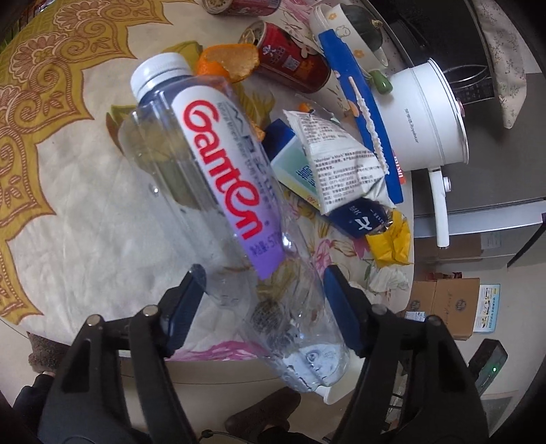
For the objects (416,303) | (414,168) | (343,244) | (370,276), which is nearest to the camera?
(343,244)

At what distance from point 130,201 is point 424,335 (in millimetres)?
159

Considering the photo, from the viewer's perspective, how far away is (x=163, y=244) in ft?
0.369

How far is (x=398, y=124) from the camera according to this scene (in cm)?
30.0

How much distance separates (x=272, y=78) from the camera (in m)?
0.168

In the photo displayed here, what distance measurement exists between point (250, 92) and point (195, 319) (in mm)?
184

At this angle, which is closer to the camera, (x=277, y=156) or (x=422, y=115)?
(x=277, y=156)

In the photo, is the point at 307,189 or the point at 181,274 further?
the point at 307,189

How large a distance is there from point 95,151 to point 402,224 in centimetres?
30.0

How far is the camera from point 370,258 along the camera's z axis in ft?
0.855

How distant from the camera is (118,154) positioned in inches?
3.88

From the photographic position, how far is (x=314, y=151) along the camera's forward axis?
13.4 centimetres

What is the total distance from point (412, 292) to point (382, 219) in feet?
3.836

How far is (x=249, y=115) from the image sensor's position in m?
0.161

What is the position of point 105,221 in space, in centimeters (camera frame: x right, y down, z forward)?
(-8.8, 0.4, 9.2)

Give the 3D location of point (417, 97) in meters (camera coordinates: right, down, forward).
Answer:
(0.270, -0.207, 0.252)

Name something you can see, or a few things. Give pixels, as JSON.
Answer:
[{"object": "clear plastic bottle", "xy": [218, 164]}]

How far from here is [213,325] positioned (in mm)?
124
